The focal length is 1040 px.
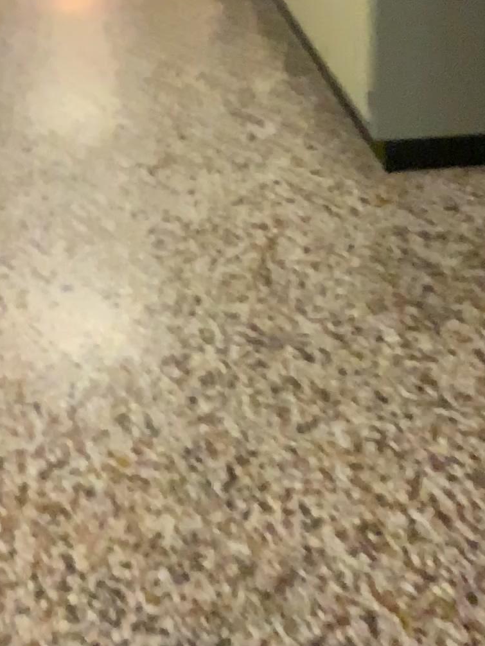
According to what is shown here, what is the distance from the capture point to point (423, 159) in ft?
9.29

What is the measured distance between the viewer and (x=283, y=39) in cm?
383

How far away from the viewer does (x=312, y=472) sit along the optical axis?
6.12ft

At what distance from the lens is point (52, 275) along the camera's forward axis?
2517 mm

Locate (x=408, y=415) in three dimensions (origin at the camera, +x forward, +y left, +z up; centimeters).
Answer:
(198, -32, -17)

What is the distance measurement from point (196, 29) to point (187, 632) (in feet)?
9.57

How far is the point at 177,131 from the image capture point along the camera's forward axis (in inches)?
126

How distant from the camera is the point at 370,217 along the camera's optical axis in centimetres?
264

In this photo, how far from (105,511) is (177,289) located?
0.72 metres

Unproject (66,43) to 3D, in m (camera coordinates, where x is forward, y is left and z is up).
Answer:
(3.99, 0.69, 1.09)

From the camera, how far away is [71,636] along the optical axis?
1.62 meters

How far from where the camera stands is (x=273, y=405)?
2036 millimetres

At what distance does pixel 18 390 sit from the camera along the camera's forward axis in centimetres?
215

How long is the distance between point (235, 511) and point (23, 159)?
1660mm

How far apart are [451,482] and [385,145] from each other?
1.24m

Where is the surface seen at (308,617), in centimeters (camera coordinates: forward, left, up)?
(161, -10, -44)
